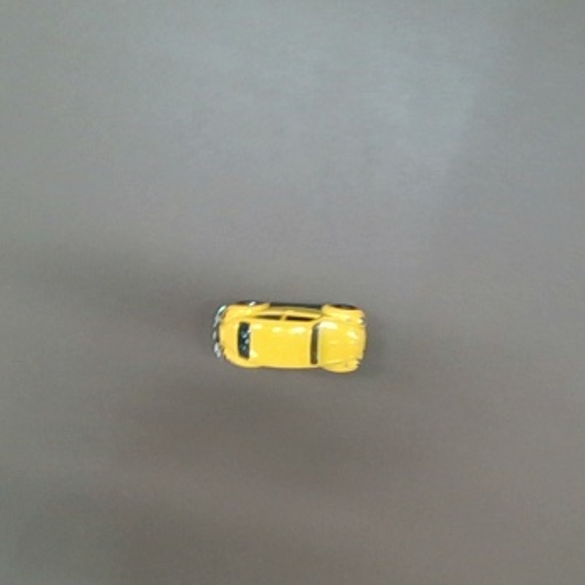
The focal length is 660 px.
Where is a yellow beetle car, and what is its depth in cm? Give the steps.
Position in the image: (257, 332)
Edge pixels: (213, 335), (364, 338)
Size in pixels = √((364 − 213)² + (338 − 335)²) = 151 px
Physical size ≈ 10.8 cm
Distance from the camera = focal length × physical size ÷ size in pixels = 660 × 10.8 ÷ 151 = 47.2 cm
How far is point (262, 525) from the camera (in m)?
0.529
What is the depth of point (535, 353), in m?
0.491
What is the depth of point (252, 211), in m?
0.463
